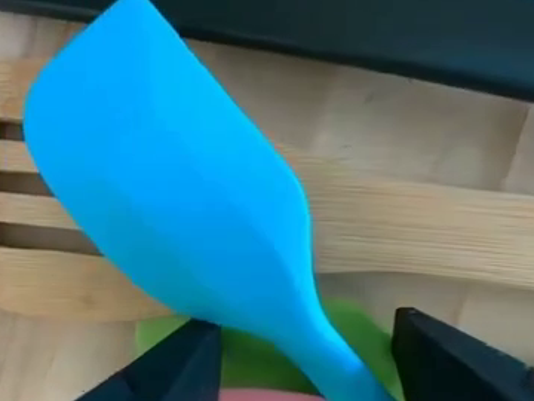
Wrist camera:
> Rotate the picture 270 degrees clockwise. Does the wooden slotted turner at pixel (469, 242) end up above or below the teal spatula at pixel (171, 181)?
above
> Would moving the gripper rightward in the image take it from the teal spatula at pixel (171, 181) toward the wooden slotted turner at pixel (469, 242)?
yes
